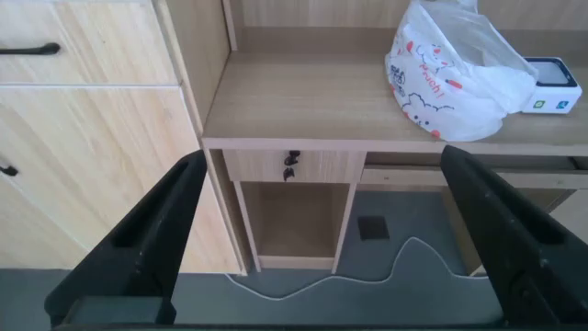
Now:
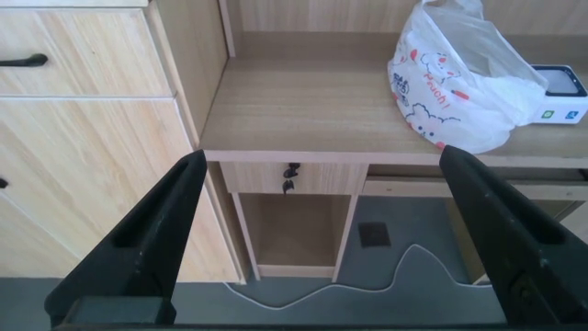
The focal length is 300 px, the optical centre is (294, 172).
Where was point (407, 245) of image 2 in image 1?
[405, 237]
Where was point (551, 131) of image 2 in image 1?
[542, 120]
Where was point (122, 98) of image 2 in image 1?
[130, 86]
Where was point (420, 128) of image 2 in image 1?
[416, 117]
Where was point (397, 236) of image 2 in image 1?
[395, 229]
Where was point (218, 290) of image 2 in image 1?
[219, 281]
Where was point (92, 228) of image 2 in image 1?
[98, 218]
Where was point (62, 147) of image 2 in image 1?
[70, 135]
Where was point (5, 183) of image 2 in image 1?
[15, 171]
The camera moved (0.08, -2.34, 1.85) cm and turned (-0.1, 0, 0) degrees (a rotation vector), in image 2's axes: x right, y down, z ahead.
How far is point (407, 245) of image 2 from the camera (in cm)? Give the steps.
In image 1: (405, 237)
Lens distortion: small
Corrected for the turn = (405, 237) rotated by (0.1, 0, 0) degrees = (405, 236)
Shift in y = 236 - 245 = -9 px, too small to triangulate
Depth by eye: about 103.2 cm
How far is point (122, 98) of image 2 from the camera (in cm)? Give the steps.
In image 1: (130, 86)
Lens distortion: small
Corrected for the turn = (130, 86) rotated by (0.1, 0, 0) degrees = (130, 85)
Shift in y = 85 - 98 = -13 px
Pixels from centre = 85 - 172 = -87 px
Depth = (focal length * move down - pixels from centre * move ahead) / shift = (300 * (-2.34) - (-87) * 1.85) / (-13) = (-702 - (-160.95)) / (-13) = -541.05 / (-13) = 41.6 cm
